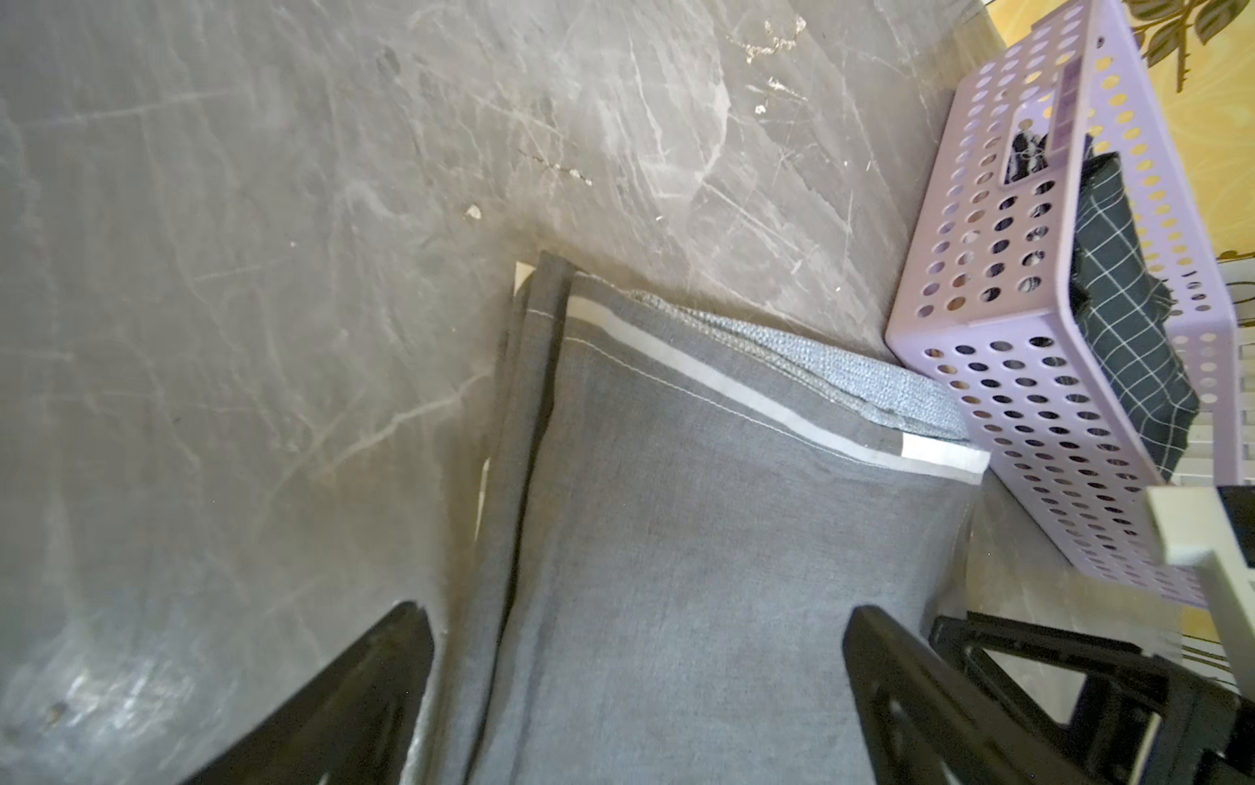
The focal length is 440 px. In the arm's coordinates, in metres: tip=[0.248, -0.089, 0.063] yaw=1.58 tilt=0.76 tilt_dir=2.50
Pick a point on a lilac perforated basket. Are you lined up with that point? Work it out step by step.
Lilac perforated basket: at (982, 314)
Where the gripper would land if lowered straight down: (558, 573)
Offset right in the picture ≈ 0.194 m
Offset up in the picture ≈ 0.090 m
Picture right, in the arm's axes = (cos(yaw), sin(yaw)) = (cos(1.58), sin(1.58)) = (-0.009, 1.000)
Picture up, in the arm's axes = (-sin(yaw), cos(yaw)) = (-1.000, -0.009)
Move = offset right · picture right + offset up · picture up = 0.194 · (-0.009, 1.000) + 0.090 · (-1.000, -0.009) = (-0.092, 0.193) m
Goal = tip + move = (0.248, -0.089) + (-0.092, 0.193) = (0.156, 0.104) m
Distance to move = √((-0.092)² + 0.193²) = 0.214 m
Lined up (within 0.02 m)? 0.214 ≥ 0.02, so no
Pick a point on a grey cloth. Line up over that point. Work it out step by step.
Grey cloth: at (703, 508)
Where the gripper would land if lowered straight down: (558, 573)
Offset right in the picture ≈ 0.055 m
Offset up in the picture ≈ 0.014 m
Picture right, in the arm's axes = (cos(yaw), sin(yaw)) = (cos(1.58), sin(1.58)) = (-0.009, 1.000)
Picture up, in the arm's axes = (-sin(yaw), cos(yaw)) = (-1.000, -0.009)
Move = offset right · picture right + offset up · picture up = 0.055 · (-0.009, 1.000) + 0.014 · (-1.000, -0.009) = (-0.014, 0.055) m
Goal = tip + move = (0.248, -0.089) + (-0.014, 0.055) = (0.234, -0.034) m
Distance to move = √((-0.014)² + 0.055²) = 0.057 m
Already lined up (within 0.02 m)? 0.057 ≥ 0.02, so no
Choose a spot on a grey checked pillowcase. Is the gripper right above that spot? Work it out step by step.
Grey checked pillowcase: at (1121, 301)
Where the gripper would land if lowered straight down: (558, 573)
Offset right in the picture ≈ 0.362 m
Offset up in the picture ≈ 0.117 m
Picture right, in the arm's axes = (cos(yaw), sin(yaw)) = (cos(1.58), sin(1.58)) = (-0.009, 1.000)
Picture up, in the arm's axes = (-sin(yaw), cos(yaw)) = (-1.000, -0.009)
Move = offset right · picture right + offset up · picture up = 0.362 · (-0.009, 1.000) + 0.117 · (-1.000, -0.009) = (-0.120, 0.361) m
Goal = tip + move = (0.248, -0.089) + (-0.120, 0.361) = (0.128, 0.272) m
Distance to move = √((-0.120)² + 0.361²) = 0.380 m
Lined up (within 0.02 m)? 0.380 ≥ 0.02, so no
